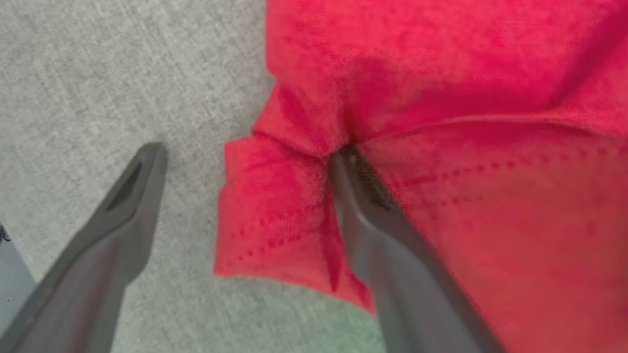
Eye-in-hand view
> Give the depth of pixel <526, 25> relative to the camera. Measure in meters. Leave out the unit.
0.08
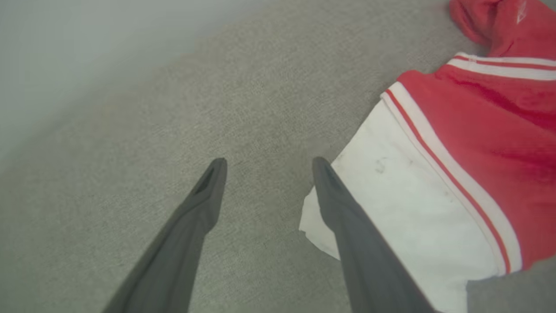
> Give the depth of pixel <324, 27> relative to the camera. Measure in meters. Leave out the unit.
0.21
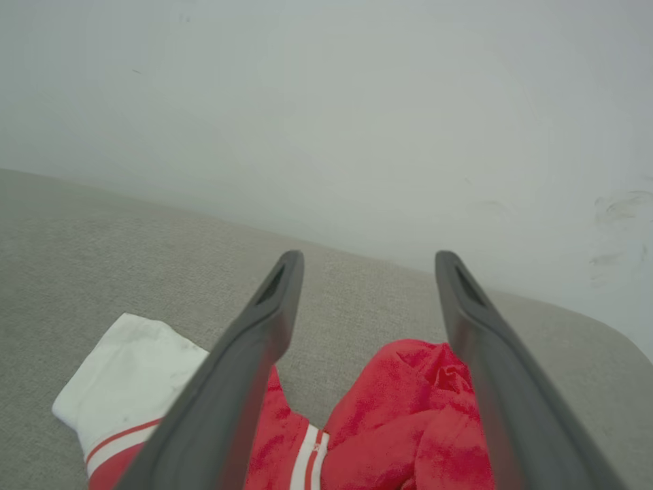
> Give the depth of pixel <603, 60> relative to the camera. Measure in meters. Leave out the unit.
0.39
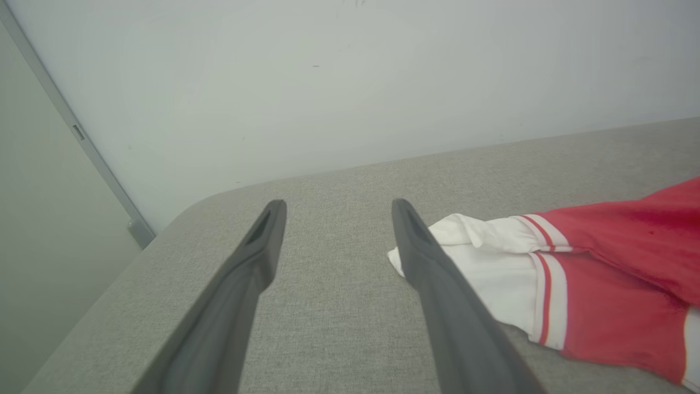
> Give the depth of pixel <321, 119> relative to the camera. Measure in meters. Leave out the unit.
0.60
